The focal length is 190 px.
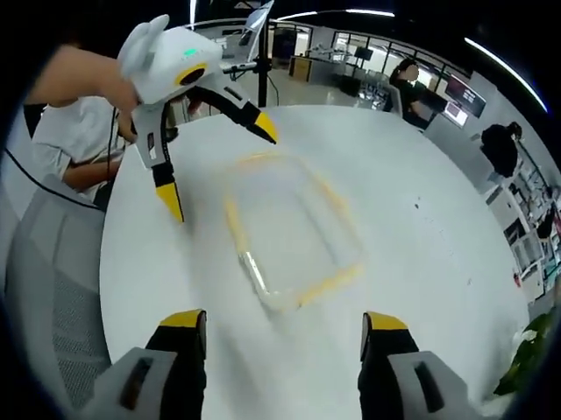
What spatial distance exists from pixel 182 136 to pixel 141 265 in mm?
346

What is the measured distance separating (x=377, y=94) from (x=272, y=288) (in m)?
4.684

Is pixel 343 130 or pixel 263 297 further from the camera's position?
pixel 343 130

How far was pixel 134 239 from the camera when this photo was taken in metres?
0.217

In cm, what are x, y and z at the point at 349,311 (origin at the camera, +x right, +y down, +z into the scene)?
(7.9, 10.3, 19.1)

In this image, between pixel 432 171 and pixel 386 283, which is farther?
pixel 432 171

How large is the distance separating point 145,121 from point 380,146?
0.517 meters

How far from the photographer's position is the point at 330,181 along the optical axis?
312 millimetres

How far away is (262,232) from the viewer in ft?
0.800

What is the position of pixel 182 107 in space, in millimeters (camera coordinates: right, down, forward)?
(-954, -1128, 1325)

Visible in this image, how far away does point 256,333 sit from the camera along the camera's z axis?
171 millimetres

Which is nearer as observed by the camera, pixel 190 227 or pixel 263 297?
pixel 263 297

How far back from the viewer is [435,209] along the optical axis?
0.307 m

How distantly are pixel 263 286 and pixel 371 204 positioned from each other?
8.74 inches

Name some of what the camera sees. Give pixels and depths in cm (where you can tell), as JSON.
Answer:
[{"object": "grey chair", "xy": [53, 289]}, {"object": "container", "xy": [294, 232], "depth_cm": 24.8}, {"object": "white shirt", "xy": [61, 140]}]

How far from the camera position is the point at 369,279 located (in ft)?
0.703

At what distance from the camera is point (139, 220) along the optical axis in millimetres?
237

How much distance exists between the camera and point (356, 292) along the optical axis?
0.670ft
